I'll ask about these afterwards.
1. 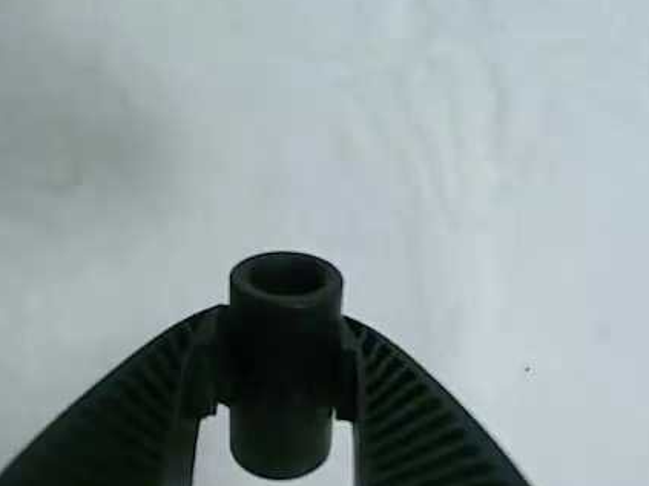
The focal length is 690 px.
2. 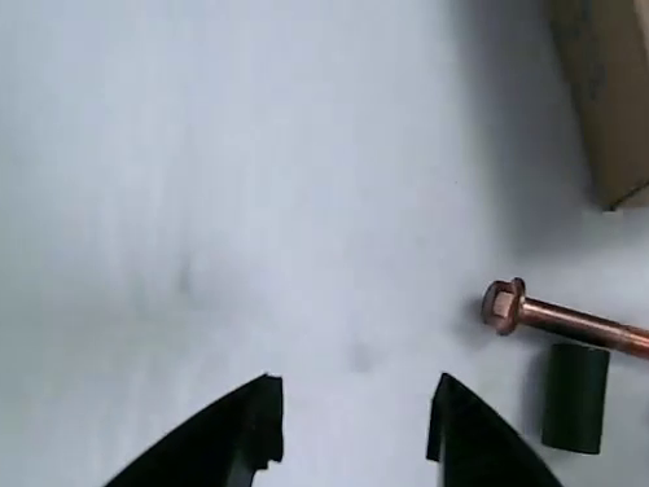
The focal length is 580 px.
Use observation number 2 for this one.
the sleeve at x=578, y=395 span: 1.3 in
